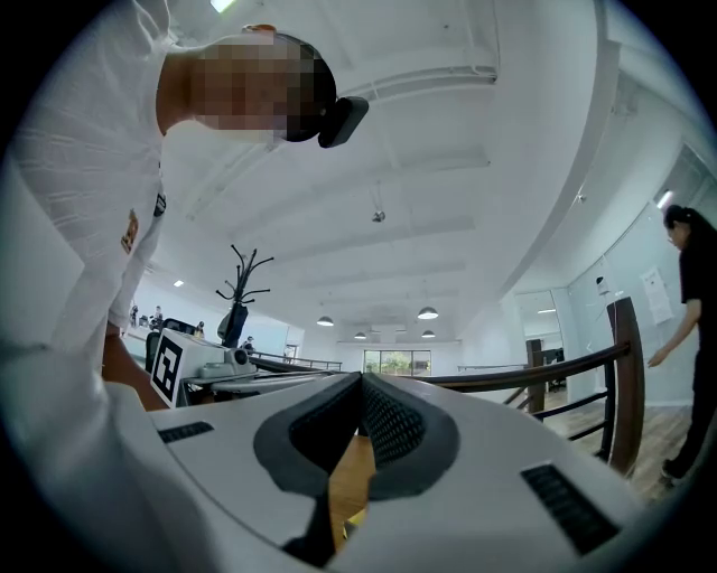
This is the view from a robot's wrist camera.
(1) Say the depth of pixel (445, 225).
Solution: Around 356.4 centimetres.
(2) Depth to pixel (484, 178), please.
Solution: It's roughly 231.3 centimetres from the lens.
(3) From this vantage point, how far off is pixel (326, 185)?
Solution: The depth is 293.3 centimetres.
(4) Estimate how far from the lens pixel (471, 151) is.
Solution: I'd say 202.6 centimetres.
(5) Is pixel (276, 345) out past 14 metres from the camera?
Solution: no
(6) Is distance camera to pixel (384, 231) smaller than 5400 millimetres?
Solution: yes
